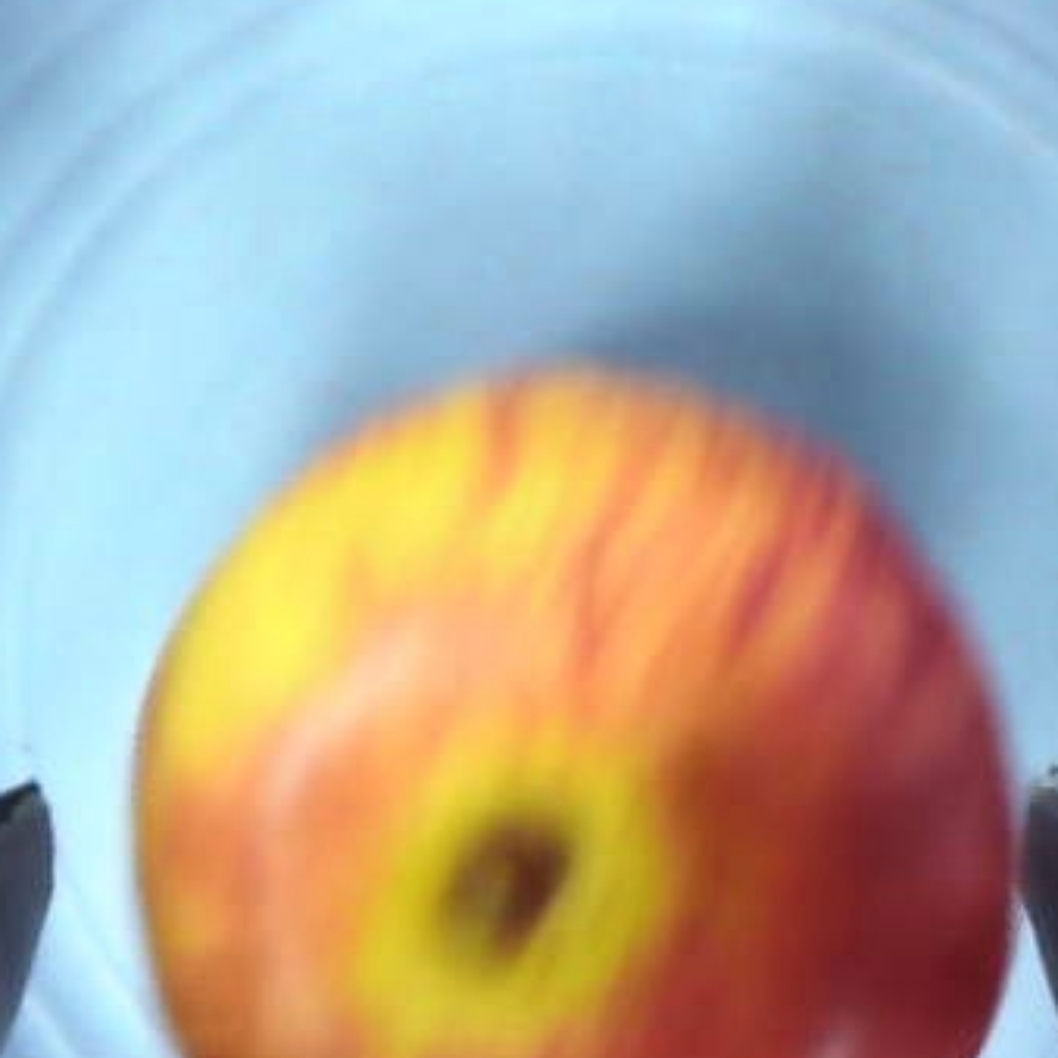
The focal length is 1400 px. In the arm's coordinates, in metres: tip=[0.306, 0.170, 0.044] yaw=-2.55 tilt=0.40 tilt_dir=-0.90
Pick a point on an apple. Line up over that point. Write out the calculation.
Apple: at (575, 813)
Where the gripper would land: (554, 822)
Gap right in the picture: about 0.003 m
Gap up in the picture: about 0.006 m
Picture right, in the arm's axes = (cos(yaw), sin(yaw)) = (cos(-2.55), sin(-2.55)) = (-0.830, -0.558)
Picture up, in the arm's axes = (-sin(yaw), cos(yaw)) = (0.558, -0.830)
Move = gap right * picture right + gap up * picture up = 0.003 * (-0.830, -0.558) + 0.006 * (0.558, -0.830) = (0.001, -0.007) m
Target = tip + move = (0.306, 0.170) + (0.001, -0.007) = (0.307, 0.163) m
Distance to move = sqrt(0.001^2 + (-0.007)^2) = 0.007 m
Lined up before moving (within 0.02 m)? 0.007 < 0.02, so yes
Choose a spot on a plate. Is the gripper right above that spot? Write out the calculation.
Plate: at (563, 88)
Where the gripper would land: (554, 822)
Gap right in the picture: about -0.001 m
Gap up in the picture: about 0.080 m
Picture right, in the arm's axes = (cos(yaw), sin(yaw)) = (cos(-2.55), sin(-2.55)) = (-0.830, -0.558)
Picture up, in the arm's axes = (-sin(yaw), cos(yaw)) = (0.558, -0.830)
Move = gap right * picture right + gap up * picture up = -0.001 * (-0.830, -0.558) + 0.080 * (0.558, -0.830) = (0.045, -0.066) m
Target = tip + move = (0.306, 0.170) + (0.045, -0.066) = (0.351, 0.104) m
Distance to move = sqrt(0.045^2 + (-0.066)^2) = 0.080 m
Lined up (within 0.02 m)? 0.080 >= 0.02, so no
